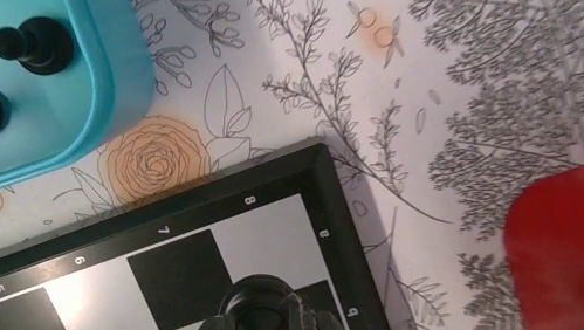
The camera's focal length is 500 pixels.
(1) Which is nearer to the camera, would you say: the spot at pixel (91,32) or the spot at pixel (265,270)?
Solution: the spot at pixel (91,32)
